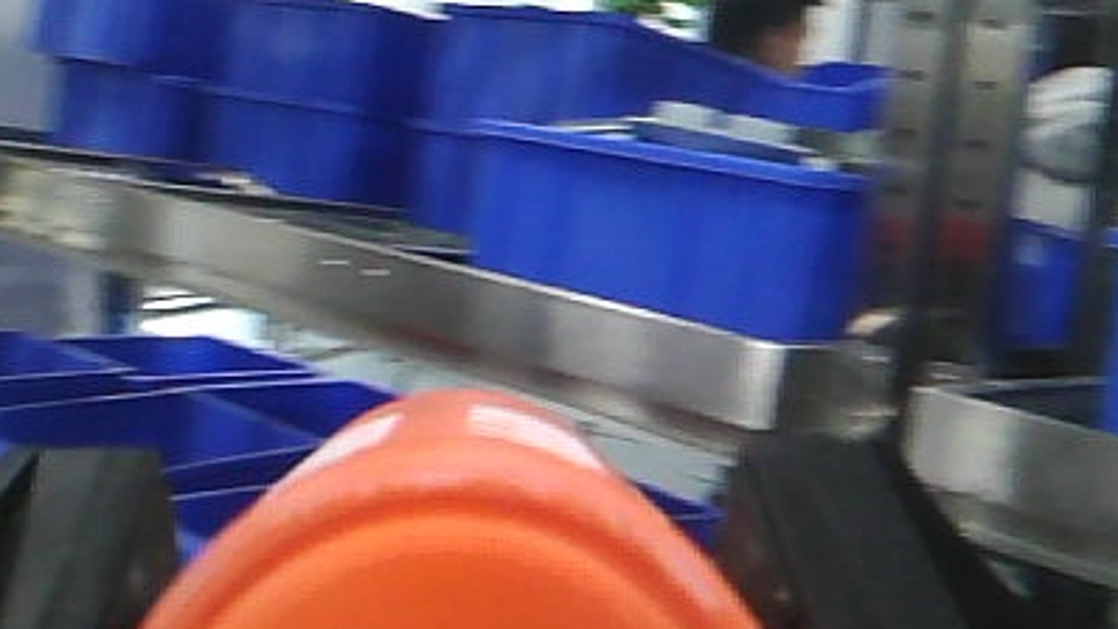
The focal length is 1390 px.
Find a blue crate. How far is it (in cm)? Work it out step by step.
Location: (734, 242)
Edges: (476, 206), (862, 264)
Size in pixels = √((862 − 476)² + (264 − 206)²) = 390 px
Actual size ≈ 38.0 cm
Depth = focal length × actual size ÷ size in pixels = 1390 × 38.0 ÷ 390 = 135.4 cm
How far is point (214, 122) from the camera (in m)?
2.40
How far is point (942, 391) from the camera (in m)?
1.10
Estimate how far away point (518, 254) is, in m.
1.41
